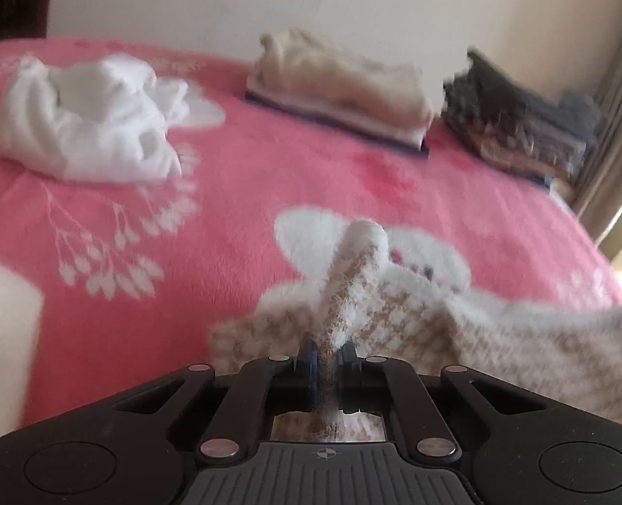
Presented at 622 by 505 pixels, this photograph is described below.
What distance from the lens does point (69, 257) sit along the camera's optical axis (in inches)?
7.98

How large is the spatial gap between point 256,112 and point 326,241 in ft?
0.833

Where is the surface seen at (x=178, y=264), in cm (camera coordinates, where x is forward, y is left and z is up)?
(23.2, 8.8, -0.8)

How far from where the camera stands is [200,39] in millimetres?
1218

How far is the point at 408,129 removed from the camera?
0.487 meters

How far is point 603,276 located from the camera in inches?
16.00

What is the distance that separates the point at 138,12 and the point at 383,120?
4.223 feet

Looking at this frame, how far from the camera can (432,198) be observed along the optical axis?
1.393 ft

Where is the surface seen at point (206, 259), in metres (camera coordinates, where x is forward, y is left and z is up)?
(0.242, 0.071, -0.005)

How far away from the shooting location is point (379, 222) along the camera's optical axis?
35.0 centimetres

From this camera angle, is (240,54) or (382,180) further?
(240,54)

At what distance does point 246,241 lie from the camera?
0.269m

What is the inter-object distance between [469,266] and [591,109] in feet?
4.682

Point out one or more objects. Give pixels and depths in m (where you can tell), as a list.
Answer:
- checked cloth (498,345)
- pink blanket (278,189): 0.335 m

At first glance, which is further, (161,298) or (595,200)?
(595,200)

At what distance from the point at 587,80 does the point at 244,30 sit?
1539 mm

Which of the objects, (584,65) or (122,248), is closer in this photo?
(122,248)

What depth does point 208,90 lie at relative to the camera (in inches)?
18.93
